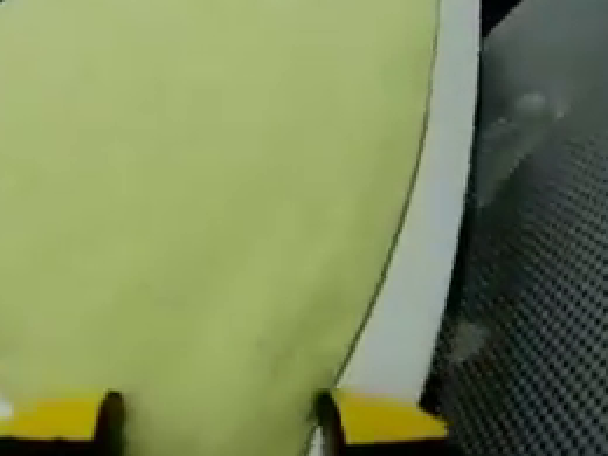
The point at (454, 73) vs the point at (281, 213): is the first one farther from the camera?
Yes
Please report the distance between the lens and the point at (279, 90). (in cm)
About 20.1cm
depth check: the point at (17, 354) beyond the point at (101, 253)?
No
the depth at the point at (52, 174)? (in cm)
About 16.0cm
